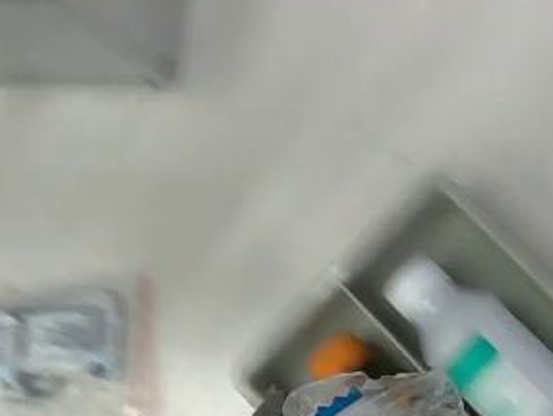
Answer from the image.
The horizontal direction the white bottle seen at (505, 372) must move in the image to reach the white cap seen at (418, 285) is left.
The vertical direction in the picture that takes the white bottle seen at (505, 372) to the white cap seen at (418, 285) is up.
